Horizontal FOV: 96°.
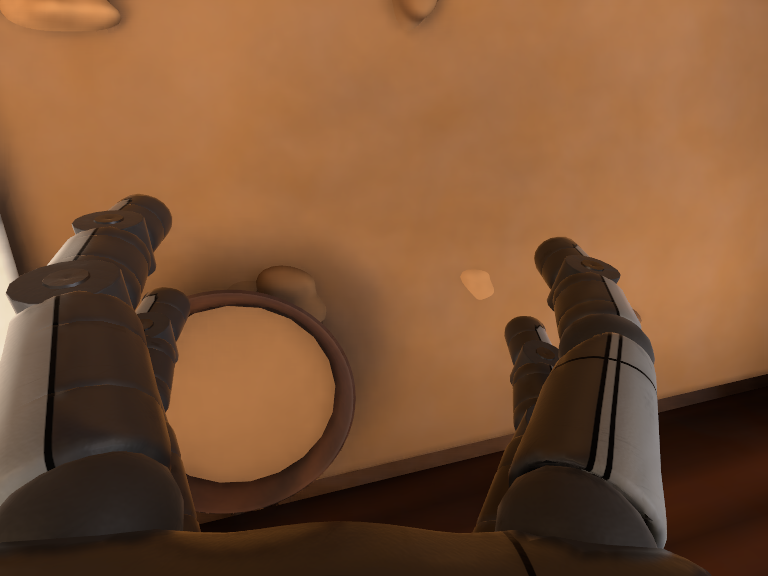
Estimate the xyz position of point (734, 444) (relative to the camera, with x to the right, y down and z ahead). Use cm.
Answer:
(27.1, 12.1, 26.7)

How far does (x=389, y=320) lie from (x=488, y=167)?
10.8 centimetres

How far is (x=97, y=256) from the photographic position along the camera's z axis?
0.254ft

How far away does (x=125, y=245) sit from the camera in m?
0.09

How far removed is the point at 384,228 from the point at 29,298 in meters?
0.15

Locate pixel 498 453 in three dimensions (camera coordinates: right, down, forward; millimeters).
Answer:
(94, 136, 282)

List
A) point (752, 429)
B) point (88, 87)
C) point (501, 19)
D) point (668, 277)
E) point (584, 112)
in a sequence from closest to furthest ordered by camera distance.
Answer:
point (88, 87) < point (501, 19) < point (584, 112) < point (668, 277) < point (752, 429)

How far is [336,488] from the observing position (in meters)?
0.26

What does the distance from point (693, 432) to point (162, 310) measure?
0.39 m

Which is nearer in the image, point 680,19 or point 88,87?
point 88,87

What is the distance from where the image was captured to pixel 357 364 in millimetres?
210

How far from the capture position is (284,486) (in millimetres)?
189

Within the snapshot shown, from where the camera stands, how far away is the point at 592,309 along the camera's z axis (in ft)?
0.28

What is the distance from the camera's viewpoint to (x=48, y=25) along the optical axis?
0.15m

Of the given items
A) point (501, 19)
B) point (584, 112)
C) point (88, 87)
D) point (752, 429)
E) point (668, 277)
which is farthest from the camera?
point (752, 429)

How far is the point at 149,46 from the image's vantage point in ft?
0.53

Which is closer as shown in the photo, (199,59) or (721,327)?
(199,59)

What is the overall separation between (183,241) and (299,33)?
120mm

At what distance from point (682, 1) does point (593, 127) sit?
0.09 m

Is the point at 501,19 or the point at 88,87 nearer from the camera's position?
the point at 88,87

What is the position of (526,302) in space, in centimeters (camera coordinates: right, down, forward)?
(9.4, 1.0, 22.6)

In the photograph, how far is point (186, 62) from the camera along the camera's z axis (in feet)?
0.54

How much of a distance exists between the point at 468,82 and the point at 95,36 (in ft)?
0.59
